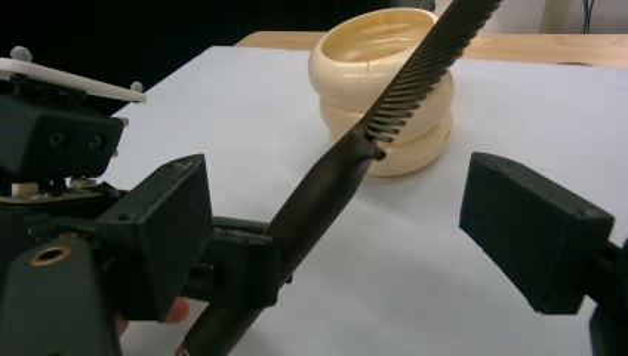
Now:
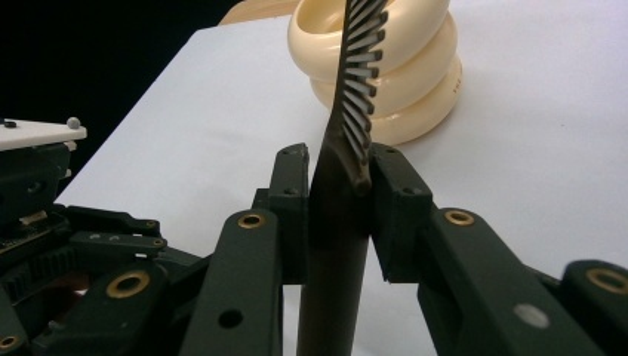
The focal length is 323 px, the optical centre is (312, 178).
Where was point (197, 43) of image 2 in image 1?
[210, 57]
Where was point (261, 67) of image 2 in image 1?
[269, 89]
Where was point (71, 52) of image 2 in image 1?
[81, 39]
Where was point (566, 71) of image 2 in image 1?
[539, 143]
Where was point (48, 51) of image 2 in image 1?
[58, 32]
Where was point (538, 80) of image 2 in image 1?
[515, 145]
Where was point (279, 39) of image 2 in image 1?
[290, 68]
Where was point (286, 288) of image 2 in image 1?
hidden
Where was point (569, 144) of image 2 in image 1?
hidden
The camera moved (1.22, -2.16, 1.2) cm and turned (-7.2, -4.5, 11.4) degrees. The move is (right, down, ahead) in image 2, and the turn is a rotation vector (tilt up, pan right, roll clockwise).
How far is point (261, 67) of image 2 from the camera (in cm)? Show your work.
In image 1: (269, 89)
Lens distortion: small
With the camera's turn undone = (269, 89) rotated by (7.2, 4.5, -11.4) degrees = (272, 53)
Shift in y = 53 - 67 = -14 px
Pixels from centre = 53 - 178 = -125 px
Depth = (focal length * move down - pixels from centre * move ahead) / shift = (323 * (-2.16) - (-125) * 1.2) / (-14) = (-697.68 - (-150)) / (-14) = -547.68 / (-14) = 39.1 cm
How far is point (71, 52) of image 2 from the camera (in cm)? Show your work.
In image 1: (81, 39)
Lens distortion: small
With the camera's turn undone = (81, 39) rotated by (7.2, 4.5, -11.4) degrees = (80, 45)
Shift in x = 80 - 71 = 9 px, too small to triangulate
Depth by eye ≈ 76.9 cm
